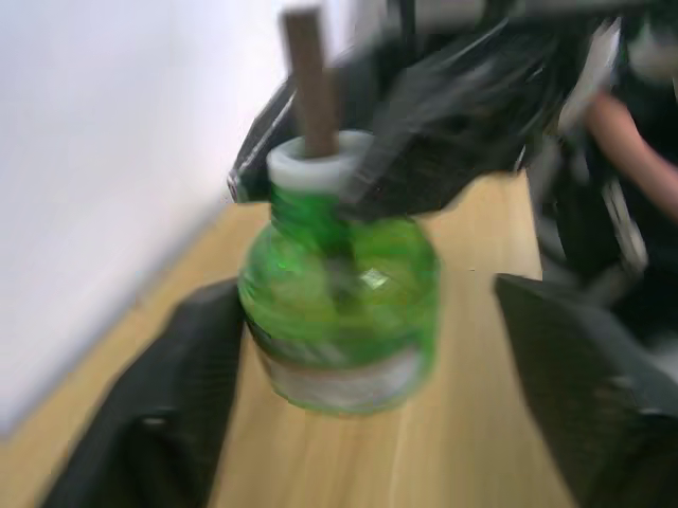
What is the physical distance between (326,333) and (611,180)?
0.941 meters

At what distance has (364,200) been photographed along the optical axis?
0.224 feet

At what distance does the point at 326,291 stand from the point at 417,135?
3.1 cm

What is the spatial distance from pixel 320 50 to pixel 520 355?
0.220 feet

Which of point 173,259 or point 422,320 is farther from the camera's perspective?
point 173,259

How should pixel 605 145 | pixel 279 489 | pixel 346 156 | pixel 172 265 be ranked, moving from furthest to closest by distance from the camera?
pixel 605 145, pixel 172 265, pixel 279 489, pixel 346 156

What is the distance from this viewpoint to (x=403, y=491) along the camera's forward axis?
0.723ft

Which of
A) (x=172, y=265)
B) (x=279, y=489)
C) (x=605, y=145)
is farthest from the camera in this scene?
(x=605, y=145)

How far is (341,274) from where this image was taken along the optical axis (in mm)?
75

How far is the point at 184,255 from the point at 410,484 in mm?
220

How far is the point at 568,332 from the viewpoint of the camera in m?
0.069

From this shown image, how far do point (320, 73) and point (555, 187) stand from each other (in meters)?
0.948

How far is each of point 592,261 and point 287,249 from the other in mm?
960

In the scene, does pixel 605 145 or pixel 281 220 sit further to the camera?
pixel 605 145

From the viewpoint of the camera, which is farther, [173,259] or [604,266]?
[604,266]

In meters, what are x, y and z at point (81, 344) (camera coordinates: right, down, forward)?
(-0.161, 0.060, 0.264)

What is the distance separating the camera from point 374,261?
0.075 m

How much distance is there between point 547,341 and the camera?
0.074m

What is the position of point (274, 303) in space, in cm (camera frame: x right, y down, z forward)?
(-1.2, 1.0, 8.0)

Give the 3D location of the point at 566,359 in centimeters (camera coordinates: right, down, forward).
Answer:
(3.8, 1.8, 6.9)

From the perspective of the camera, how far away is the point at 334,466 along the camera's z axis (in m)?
0.223

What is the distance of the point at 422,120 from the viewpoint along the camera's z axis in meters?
0.074

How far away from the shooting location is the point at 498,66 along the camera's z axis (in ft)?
0.259
